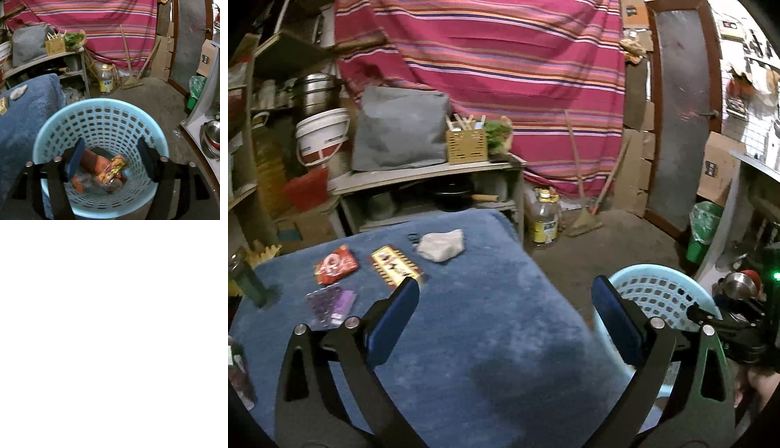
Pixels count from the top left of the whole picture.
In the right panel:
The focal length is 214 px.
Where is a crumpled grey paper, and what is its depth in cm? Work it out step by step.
Pixel: (442, 245)
Endpoints: (416, 250), (464, 243)
Apparent size = sqrt((464 - 416)**2 + (250 - 243)**2) = 49 px
Actual size ~ 8.7 cm
Depth = focal length * actual size / apparent size = 214 * 8.7 / 49 = 38.0 cm
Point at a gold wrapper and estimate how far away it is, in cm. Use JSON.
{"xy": [395, 265], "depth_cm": 31.9}
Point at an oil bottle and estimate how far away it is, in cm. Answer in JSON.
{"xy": [544, 221], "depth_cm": 116.2}
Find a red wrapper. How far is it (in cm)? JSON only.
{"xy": [336, 267], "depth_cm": 30.1}
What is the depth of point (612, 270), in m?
1.027
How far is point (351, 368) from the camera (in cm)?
4.0
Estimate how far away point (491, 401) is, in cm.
15.5
